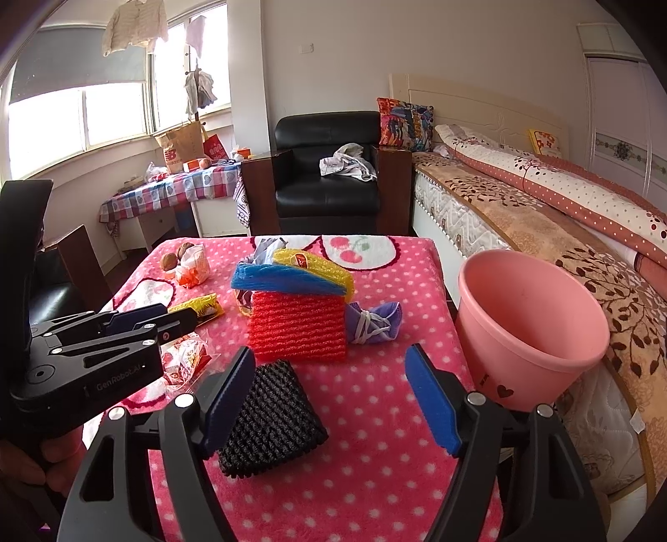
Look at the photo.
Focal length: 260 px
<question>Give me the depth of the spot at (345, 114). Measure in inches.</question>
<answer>59.6 inches</answer>
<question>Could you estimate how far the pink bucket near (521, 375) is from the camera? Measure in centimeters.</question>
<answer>18.5 centimeters</answer>
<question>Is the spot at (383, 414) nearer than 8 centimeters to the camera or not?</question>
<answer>No</answer>
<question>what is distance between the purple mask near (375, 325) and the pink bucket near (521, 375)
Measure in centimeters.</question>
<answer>15.7 centimeters</answer>
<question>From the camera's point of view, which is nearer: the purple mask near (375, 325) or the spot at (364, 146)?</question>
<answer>The purple mask near (375, 325)</answer>
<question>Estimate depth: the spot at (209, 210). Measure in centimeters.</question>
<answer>142.3 centimeters</answer>
